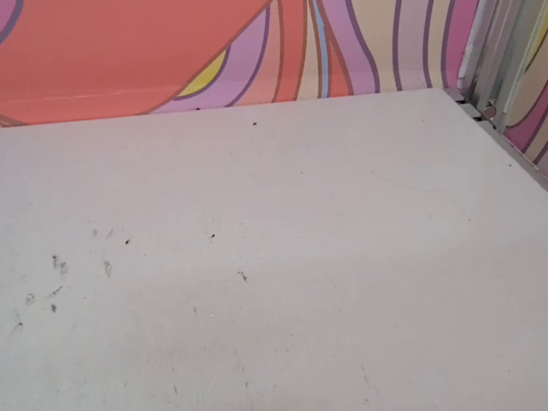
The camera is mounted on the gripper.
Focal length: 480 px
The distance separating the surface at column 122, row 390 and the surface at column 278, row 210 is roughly 14.0 centimetres.
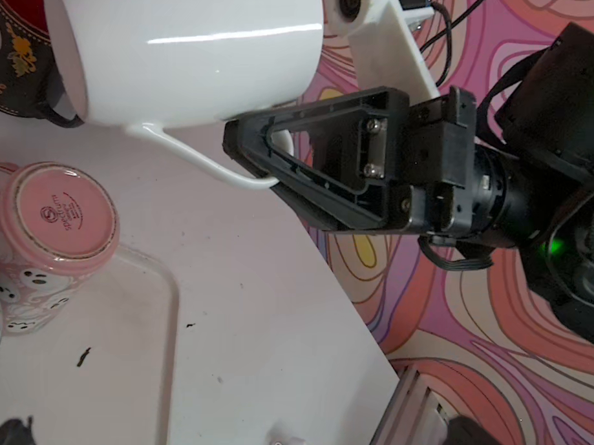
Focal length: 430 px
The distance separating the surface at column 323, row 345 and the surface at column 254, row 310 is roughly 12.5 centimetres.
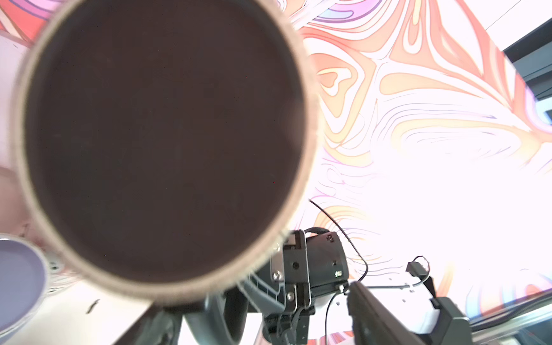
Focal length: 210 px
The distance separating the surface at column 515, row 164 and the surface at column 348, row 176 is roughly 43.2 centimetres.
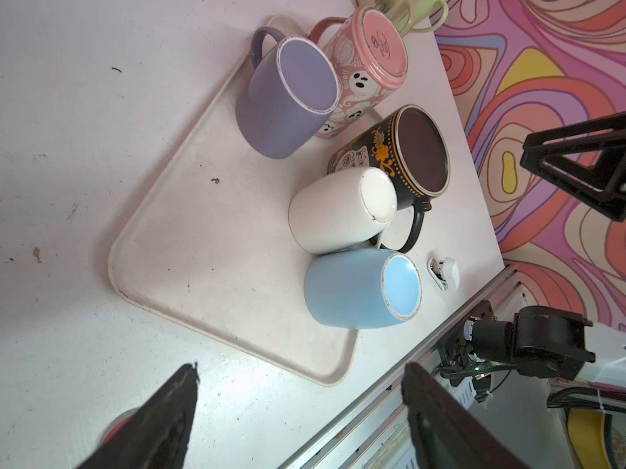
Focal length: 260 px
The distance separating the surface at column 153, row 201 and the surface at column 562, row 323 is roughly 52.7 centimetres.
